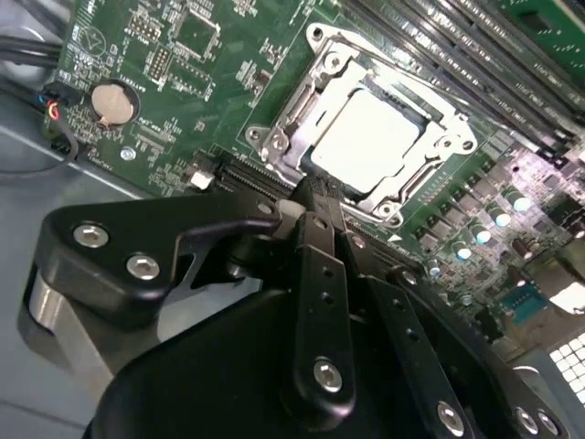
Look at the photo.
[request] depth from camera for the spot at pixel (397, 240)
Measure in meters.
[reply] About 0.218 m.
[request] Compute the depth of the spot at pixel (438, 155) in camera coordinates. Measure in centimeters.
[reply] About 18.5 cm.
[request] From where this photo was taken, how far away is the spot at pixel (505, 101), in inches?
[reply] About 6.7 in.
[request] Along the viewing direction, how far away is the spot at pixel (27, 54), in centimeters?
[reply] About 17.8 cm.
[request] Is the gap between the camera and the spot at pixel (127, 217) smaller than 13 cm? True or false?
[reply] True.
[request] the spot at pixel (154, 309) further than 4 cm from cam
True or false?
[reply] True.
